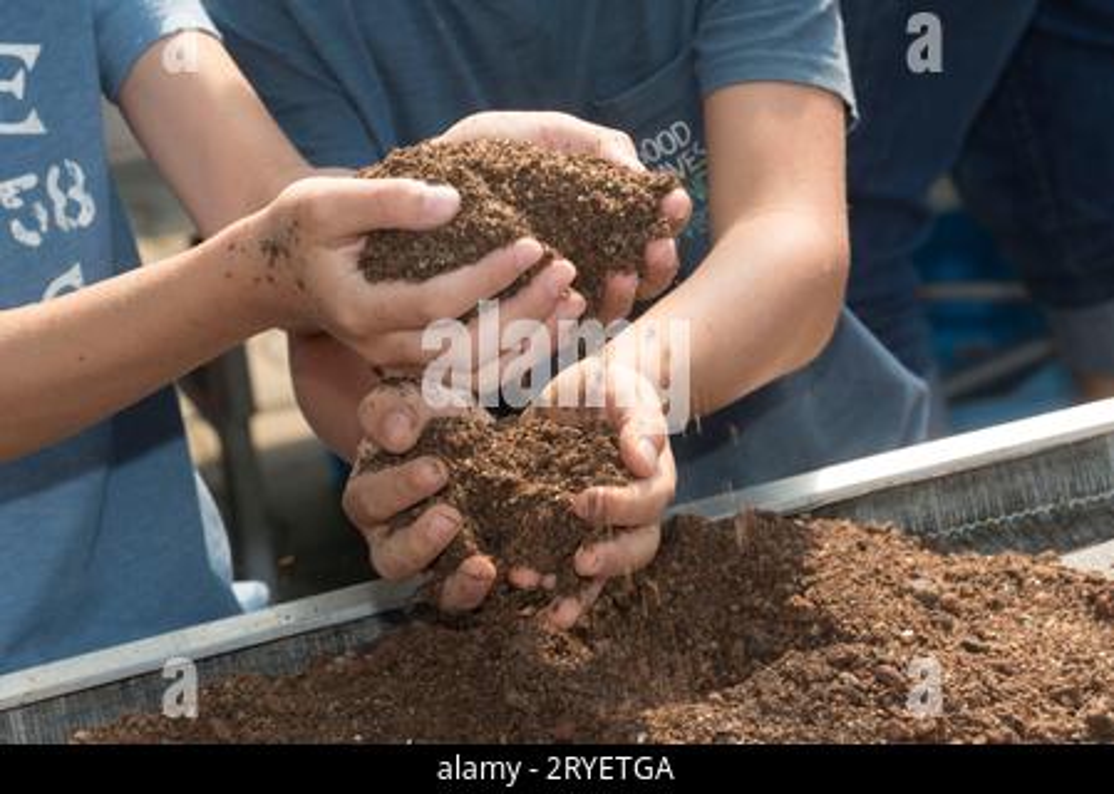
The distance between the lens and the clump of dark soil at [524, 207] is 137 cm.
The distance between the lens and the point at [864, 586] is 141 cm.
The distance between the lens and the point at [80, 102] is 162 cm.
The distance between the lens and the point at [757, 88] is 160 cm.
